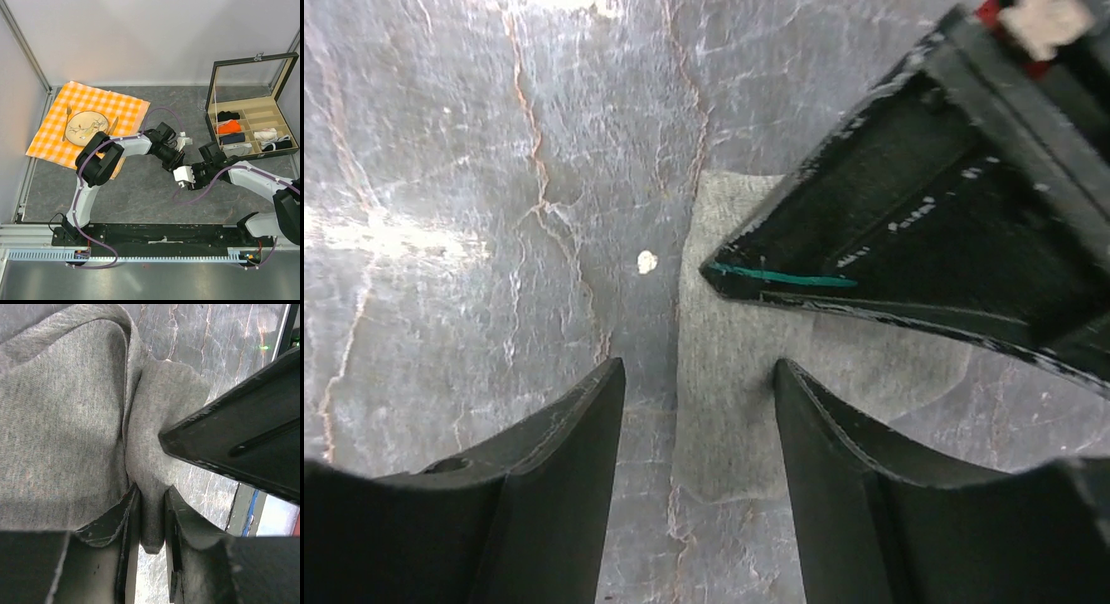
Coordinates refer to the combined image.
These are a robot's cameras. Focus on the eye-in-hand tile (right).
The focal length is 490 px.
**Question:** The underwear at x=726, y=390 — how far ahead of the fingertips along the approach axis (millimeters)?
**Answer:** 7 mm

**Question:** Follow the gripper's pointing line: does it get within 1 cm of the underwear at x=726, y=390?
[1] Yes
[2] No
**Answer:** 2

